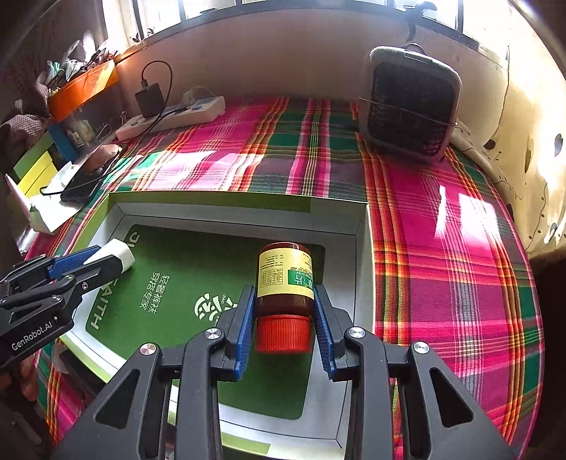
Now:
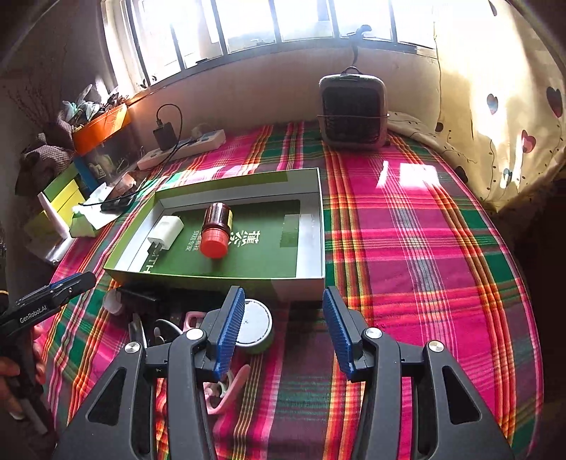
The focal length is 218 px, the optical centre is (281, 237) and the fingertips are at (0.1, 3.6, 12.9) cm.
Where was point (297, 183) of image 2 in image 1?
[323, 218]
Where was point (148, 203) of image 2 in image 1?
[102, 206]
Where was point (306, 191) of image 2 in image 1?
[336, 231]
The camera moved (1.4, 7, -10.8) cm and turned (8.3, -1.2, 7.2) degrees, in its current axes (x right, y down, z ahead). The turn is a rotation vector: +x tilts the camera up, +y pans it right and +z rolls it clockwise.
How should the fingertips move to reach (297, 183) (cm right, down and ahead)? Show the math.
Same point in image 1: (323, 218)
Lens distortion: small
Corrected for the turn = (323, 218) rotated by (-8.3, 1.2, -7.2) degrees = (327, 244)
Parallax in y = 244 - 183 = 61 px
Pixels from centre = 244 - 237 = 7 px
Depth = (focal length * move down - pixels from centre * move ahead) / parallax = (218 * 7 - 7 * (-10.8)) / 61 = (1526 - (-75.6)) / 61 = 1601.6 / 61 = 26.3 cm
Right of the camera = (x - centre x) * depth / focal length = (297 - 281) * 26.3 / 218 = 1.9 cm
Down from the camera = (y - centre y) * depth / focal length = (183 - 237) * 26.3 / 218 = -6.5 cm
From the fingertips = (right, down, depth) - fingertips = (1.9, -6.5, 26.3) - (0.1, 3.6, 12.9) = (1.8, -10.1, 13.4) cm
Between the fingers? no
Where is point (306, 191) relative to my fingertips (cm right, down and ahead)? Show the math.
Same point in image 1: (336, 231)
Lens distortion: small
Corrected for the turn = (336, 231) rotated by (-8.3, 1.2, -7.2) degrees = (342, 255)
Parallax in y = 255 - 191 = 64 px
Pixels from centre = 255 - 237 = 18 px
Depth = (focal length * move down - pixels from centre * move ahead) / parallax = (218 * 7 - 18 * (-10.8)) / 64 = (1526 - (-194.4)) / 64 = 1720.4 / 64 = 26.9 cm
Right of the camera = (x - centre x) * depth / focal length = (306 - 281) * 26.9 / 218 = 3.1 cm
Down from the camera = (y - centre y) * depth / focal length = (191 - 237) * 26.9 / 218 = -5.7 cm
From the fingertips = (right, down, depth) - fingertips = (3.1, -5.7, 26.9) - (0.1, 3.6, 12.9) = (3.0, -9.3, 14.0) cm
Between the fingers? no
